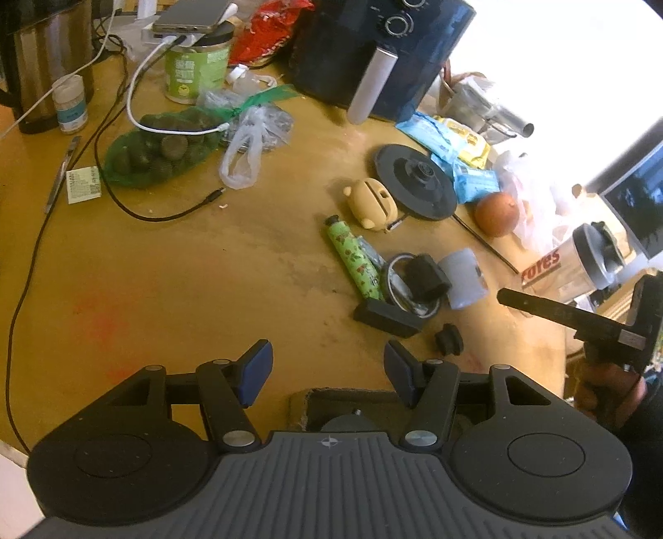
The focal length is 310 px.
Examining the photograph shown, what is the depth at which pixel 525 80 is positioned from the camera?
2.087 feet

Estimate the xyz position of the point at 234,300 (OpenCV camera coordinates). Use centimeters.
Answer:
(-9.0, 2.3, 28.6)

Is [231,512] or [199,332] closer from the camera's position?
[231,512]

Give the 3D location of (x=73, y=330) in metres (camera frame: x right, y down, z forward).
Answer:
(-0.238, 0.050, 0.212)

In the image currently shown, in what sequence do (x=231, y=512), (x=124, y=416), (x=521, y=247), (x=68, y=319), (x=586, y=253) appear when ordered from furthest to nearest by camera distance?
(x=521, y=247), (x=586, y=253), (x=68, y=319), (x=124, y=416), (x=231, y=512)

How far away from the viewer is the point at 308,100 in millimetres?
473

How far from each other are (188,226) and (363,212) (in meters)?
0.20

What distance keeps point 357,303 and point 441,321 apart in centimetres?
11.6

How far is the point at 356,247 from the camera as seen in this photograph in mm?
336

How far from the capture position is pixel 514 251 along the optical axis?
19.45 inches

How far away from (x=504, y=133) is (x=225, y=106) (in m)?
0.54

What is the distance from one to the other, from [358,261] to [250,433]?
0.915 ft

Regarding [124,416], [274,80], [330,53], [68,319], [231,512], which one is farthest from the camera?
[274,80]

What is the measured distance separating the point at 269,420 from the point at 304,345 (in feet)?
0.26

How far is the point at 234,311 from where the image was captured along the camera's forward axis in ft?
0.92

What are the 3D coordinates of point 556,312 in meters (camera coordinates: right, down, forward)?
(0.199, 0.031, 0.214)

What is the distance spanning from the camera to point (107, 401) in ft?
0.22

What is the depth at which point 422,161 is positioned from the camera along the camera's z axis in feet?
1.55

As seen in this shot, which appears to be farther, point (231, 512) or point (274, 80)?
point (274, 80)

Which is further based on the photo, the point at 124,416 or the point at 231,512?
the point at 124,416

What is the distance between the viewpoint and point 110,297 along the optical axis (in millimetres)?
240

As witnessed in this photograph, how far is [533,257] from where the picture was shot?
51.5 cm

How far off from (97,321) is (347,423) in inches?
9.51
